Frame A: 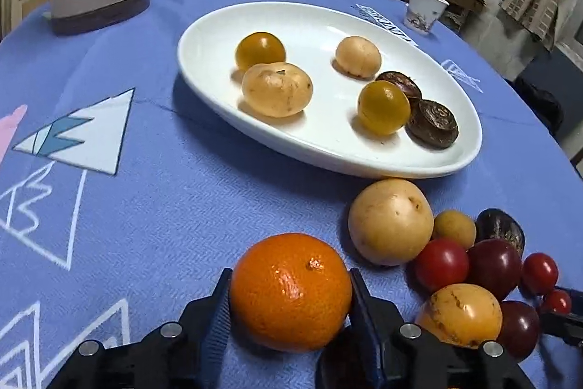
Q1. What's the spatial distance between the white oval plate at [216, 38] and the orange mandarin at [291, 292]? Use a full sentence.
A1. In the real scene, the white oval plate at [216, 38] and the orange mandarin at [291, 292] are separated by 22.4 centimetres, point to point.

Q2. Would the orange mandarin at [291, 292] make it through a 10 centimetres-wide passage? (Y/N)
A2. Y

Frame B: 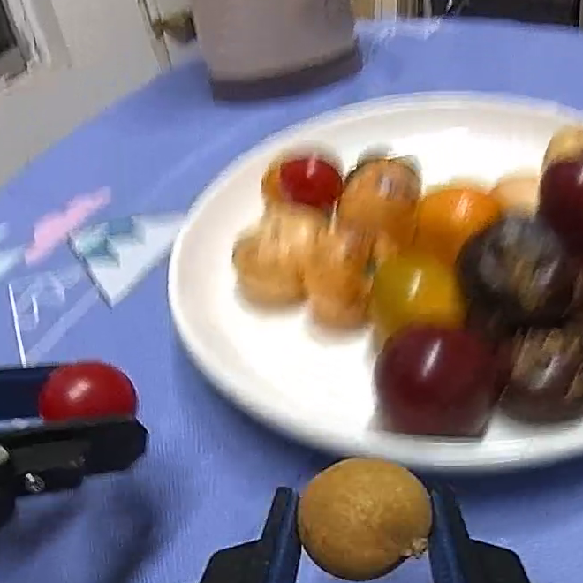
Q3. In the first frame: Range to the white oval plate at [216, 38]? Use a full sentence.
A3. The white oval plate at [216, 38] appears at a camera distance of 21.7 centimetres.

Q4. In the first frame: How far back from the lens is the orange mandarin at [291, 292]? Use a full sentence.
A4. The z-distance from the camera to the orange mandarin at [291, 292] is 9.0 centimetres.

